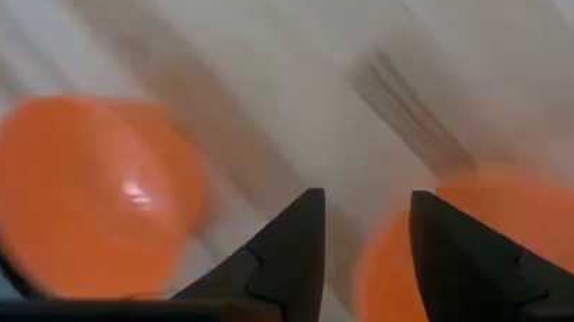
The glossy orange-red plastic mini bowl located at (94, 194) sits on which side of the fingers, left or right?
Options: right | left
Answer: left
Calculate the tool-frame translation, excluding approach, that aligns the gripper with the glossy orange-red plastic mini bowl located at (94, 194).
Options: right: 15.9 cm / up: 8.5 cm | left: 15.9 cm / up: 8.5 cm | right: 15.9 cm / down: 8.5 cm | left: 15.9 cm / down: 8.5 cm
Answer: left: 15.9 cm / down: 8.5 cm
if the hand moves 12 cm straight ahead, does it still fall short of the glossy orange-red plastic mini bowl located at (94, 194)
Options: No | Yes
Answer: Yes
